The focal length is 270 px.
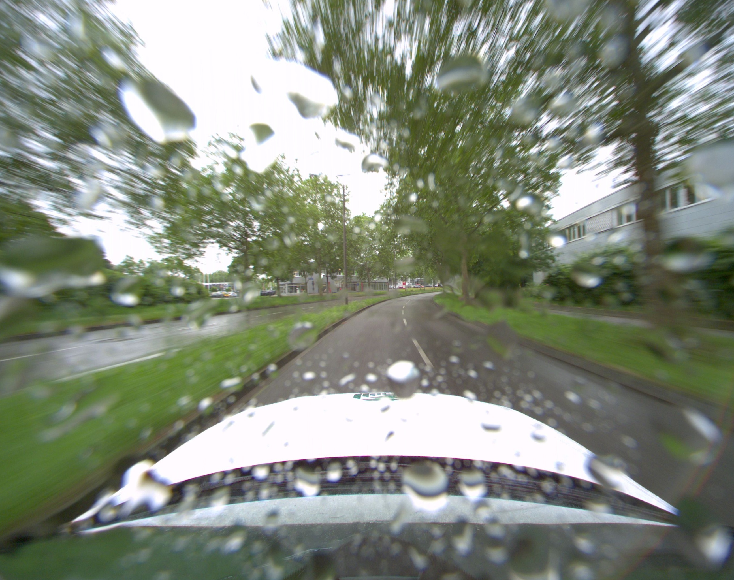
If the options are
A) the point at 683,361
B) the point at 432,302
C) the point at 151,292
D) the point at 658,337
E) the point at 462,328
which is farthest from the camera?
the point at 432,302

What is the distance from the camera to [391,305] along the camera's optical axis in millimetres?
27315

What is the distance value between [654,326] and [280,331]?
8779 mm

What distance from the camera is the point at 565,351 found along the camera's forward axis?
621cm

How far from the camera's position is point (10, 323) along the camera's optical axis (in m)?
9.51

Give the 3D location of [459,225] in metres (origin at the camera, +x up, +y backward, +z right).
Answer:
(4.21, -18.63, 5.94)

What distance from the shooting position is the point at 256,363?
4.86m

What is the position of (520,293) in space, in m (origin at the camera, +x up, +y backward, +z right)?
(-0.55, -29.93, 16.13)

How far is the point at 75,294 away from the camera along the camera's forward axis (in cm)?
1893

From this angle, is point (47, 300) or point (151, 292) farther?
point (151, 292)

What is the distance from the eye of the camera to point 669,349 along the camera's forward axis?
18.0 feet

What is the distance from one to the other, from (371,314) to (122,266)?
60.2 m

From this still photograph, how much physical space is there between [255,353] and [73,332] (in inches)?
392

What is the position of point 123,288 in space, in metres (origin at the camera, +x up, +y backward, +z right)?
(0.02, -22.78, -20.60)

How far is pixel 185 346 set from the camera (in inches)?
217

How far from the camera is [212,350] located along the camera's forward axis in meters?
5.25

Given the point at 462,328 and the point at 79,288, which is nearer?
the point at 462,328

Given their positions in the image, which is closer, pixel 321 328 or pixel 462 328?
pixel 321 328

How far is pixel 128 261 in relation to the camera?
52819 mm

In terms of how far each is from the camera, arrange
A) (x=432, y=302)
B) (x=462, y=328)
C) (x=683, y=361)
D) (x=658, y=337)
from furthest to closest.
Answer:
1. (x=432, y=302)
2. (x=462, y=328)
3. (x=658, y=337)
4. (x=683, y=361)

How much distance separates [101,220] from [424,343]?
15.4 m

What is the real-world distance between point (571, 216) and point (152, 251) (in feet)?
144

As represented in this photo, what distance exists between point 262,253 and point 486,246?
2256 centimetres
